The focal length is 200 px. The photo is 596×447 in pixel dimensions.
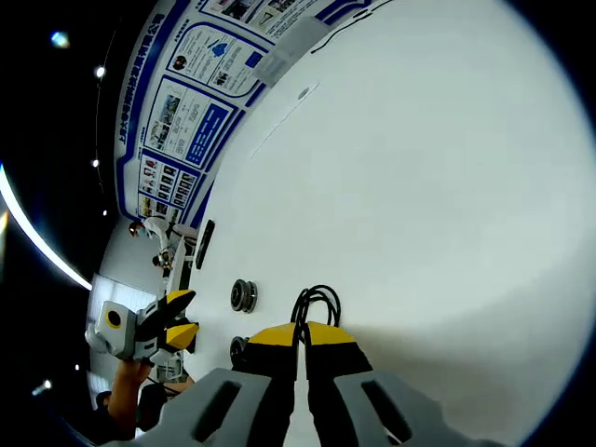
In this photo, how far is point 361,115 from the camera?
182mm

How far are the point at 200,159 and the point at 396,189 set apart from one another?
2731mm

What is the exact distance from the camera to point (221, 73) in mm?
1382

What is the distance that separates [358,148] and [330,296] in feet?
0.442

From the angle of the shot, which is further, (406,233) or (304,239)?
(304,239)

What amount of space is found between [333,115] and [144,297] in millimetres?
4207

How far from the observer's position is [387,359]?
0.088 metres

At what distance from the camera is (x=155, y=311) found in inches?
7.89

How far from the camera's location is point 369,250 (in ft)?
0.421

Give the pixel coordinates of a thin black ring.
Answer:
(302, 312)

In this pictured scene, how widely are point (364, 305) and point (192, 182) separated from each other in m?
3.061

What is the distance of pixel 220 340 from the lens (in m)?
0.277

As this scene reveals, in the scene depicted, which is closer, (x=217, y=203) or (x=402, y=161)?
(x=402, y=161)

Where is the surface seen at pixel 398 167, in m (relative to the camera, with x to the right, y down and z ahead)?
(0.071, -0.047, 0.129)

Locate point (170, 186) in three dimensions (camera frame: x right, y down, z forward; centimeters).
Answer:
(-206.0, -69.4, 255.1)

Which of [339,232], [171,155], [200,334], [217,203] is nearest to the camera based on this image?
[339,232]

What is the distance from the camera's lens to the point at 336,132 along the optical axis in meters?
0.209

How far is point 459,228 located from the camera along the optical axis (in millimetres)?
83
